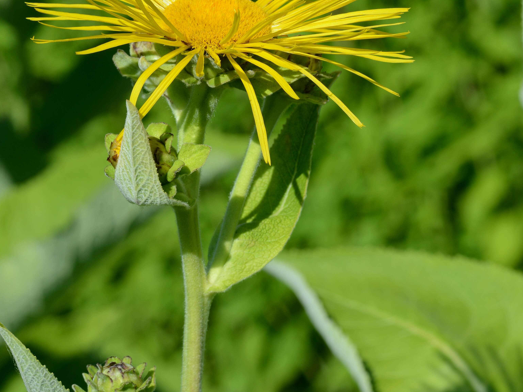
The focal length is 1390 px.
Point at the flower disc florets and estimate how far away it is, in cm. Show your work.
Location: (216, 19)
Edges: (164, 17), (272, 21)
Size in pixels = sqrt((272 - 164)^2 + (21 - 17)^2) = 108 px
True size: about 2.3 cm
Depth = focal length * true size / size in pixels = 1390 * 2.3 / 108 = 29.6 cm
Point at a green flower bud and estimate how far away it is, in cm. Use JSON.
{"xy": [117, 386], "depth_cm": 28.0}
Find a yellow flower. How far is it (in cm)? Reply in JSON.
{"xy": [221, 2], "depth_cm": 31.0}
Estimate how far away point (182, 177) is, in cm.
27.9
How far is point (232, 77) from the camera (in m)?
0.286
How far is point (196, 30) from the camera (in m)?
0.296
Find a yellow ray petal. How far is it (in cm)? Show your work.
Location: (254, 110)
Edges: (230, 54), (270, 162)
Size in pixels = sqrt((270 - 230)^2 + (162 - 54)^2) = 115 px
True size: about 2.3 cm
Depth = focal length * true size / size in pixels = 1390 * 2.3 / 115 = 27.8 cm
